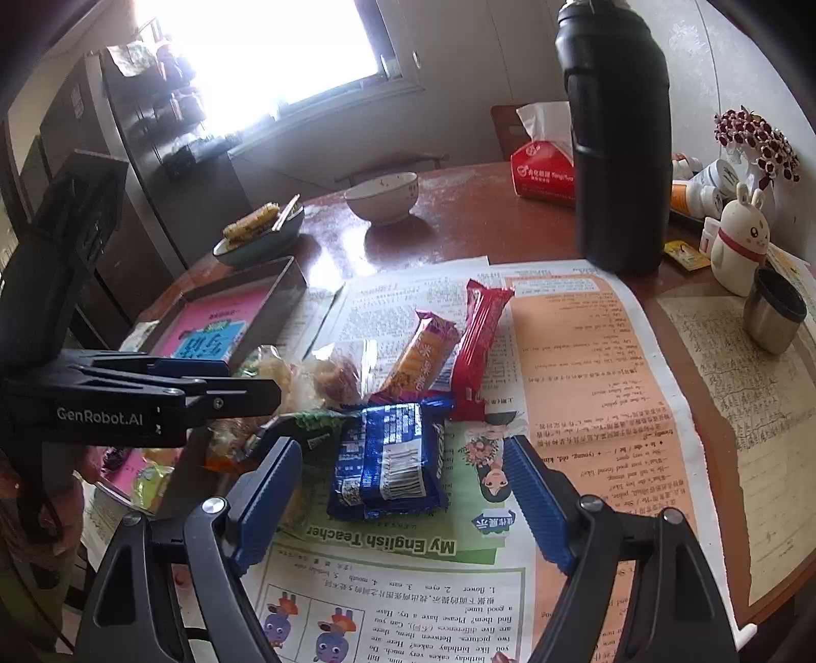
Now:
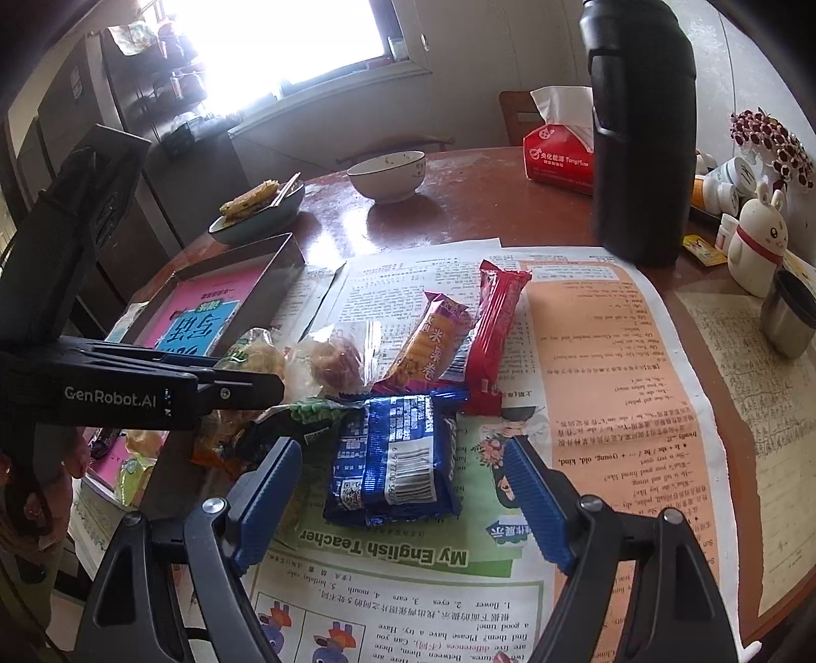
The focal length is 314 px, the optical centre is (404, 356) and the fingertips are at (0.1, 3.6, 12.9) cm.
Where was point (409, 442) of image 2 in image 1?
[401, 444]
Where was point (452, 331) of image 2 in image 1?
[441, 346]
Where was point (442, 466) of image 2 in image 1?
[430, 465]
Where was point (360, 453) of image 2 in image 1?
[359, 455]
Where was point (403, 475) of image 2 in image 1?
[395, 473]
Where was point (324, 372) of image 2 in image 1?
[325, 386]
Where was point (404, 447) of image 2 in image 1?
[396, 448]
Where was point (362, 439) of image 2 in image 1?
[360, 443]
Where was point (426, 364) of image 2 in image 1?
[417, 377]
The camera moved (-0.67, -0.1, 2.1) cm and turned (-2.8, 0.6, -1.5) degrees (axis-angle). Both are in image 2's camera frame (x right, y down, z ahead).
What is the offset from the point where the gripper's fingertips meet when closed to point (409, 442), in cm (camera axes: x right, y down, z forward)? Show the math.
Same point in image 1: (401, 444)
Lens distortion: small
Without the rotation = (401, 444) rotated by (2.8, -0.6, 1.5) degrees = (396, 428)
Disparity in y = 428 - 442 = -14 px
Pixels from centre = 428 - 356 = 72 px
Depth = (focal length · move down - pixels from centre · move ahead) / disparity = (314 · (-0.1) - 72 · 2.1) / (-14) = (-31.4 - 151.2) / (-14) = -182.6 / (-14) = 13.0 cm
Right of the camera = (x - centre x) · depth / focal length = (409 - 404) · 13.0 / 314 = 0.2 cm
Down from the camera = (y - centre y) · depth / focal length = (442 - 356) · 13.0 / 314 = 3.6 cm
Offset = (right, down, depth) - fingertips = (0.2, 3.6, 13.0) - (0.1, 3.6, 12.9) = (0.1, 0.0, 0.1) cm
Is that point where the fingertips would close? yes
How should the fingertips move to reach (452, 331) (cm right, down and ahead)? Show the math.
Same point in image 1: (441, 346)
Lens distortion: small
Without the rotation = (441, 346) rotated by (2.8, -0.6, 1.5) degrees = (438, 332)
Disparity in x = 438 - 452 = -14 px
Pixels from centre = 438 - 404 = 34 px
Depth = (focal length · move right - pixels from centre · move ahead) / disparity = (314 · (-0.67) - 34 · 2.1) / (-14) = (-210.38 - 71.4) / (-14) = -281.78 / (-14) = 20.1 cm
Right of the camera = (x - centre x) · depth / focal length = (452 - 404) · 20.1 / 314 = 3.1 cm
Down from the camera = (y - centre y) · depth / focal length = (331 - 356) · 20.1 / 314 = -1.6 cm
Offset = (right, down, depth) - fingertips = (3.1, -1.6, 20.1) - (0.1, 3.6, 12.9) = (3.0, -5.2, 7.2) cm
Is that point where the fingertips would close? no
